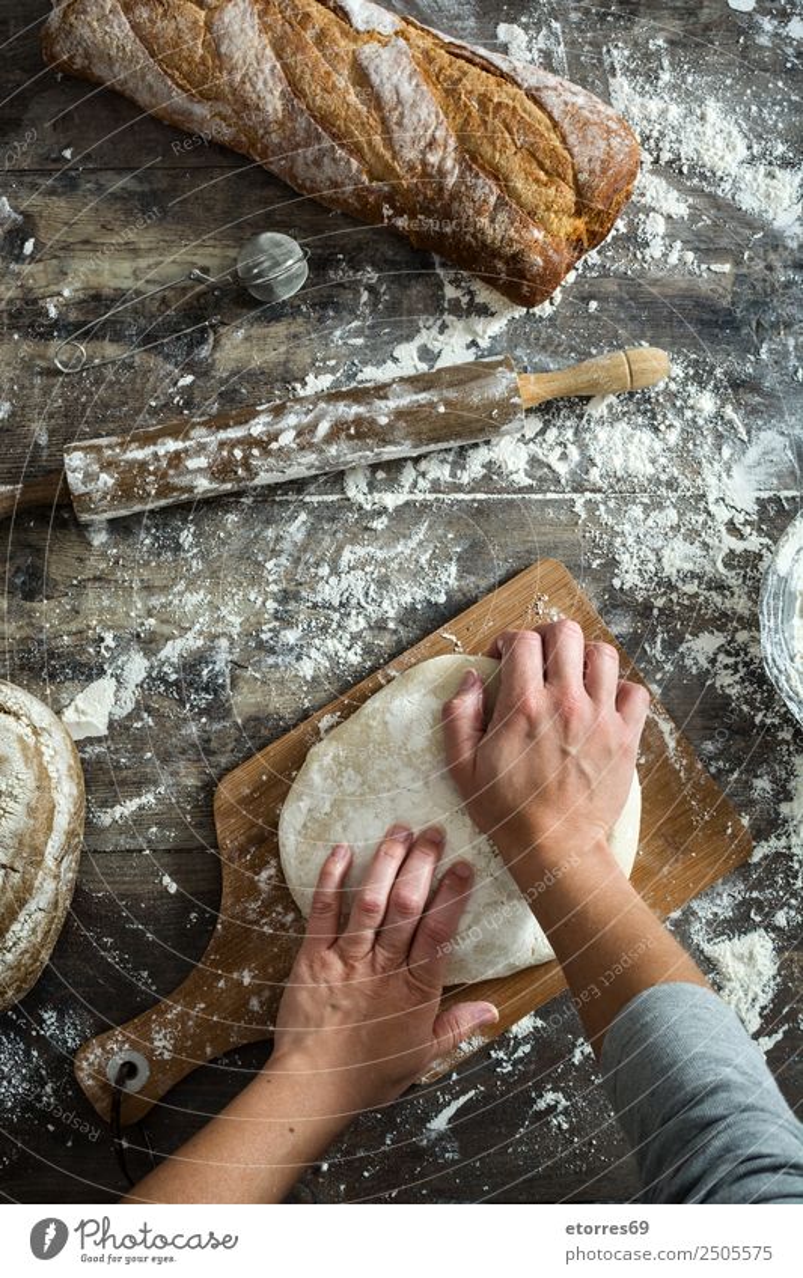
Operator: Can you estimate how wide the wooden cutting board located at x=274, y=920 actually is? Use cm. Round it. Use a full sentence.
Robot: Width-wise, the wooden cutting board located at x=274, y=920 comes in at 22 centimeters.
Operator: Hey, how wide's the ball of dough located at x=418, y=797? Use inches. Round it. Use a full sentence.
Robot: Side to side, the width of the ball of dough located at x=418, y=797 is about 7 inches.
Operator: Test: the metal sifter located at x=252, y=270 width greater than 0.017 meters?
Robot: yes
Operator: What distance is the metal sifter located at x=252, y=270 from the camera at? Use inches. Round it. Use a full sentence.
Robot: The estimated depth of the metal sifter located at x=252, y=270 from the camera is 36 inches.
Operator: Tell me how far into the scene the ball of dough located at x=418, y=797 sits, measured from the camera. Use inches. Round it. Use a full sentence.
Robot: The estimated depth of the ball of dough located at x=418, y=797 from the camera is 34 inches.
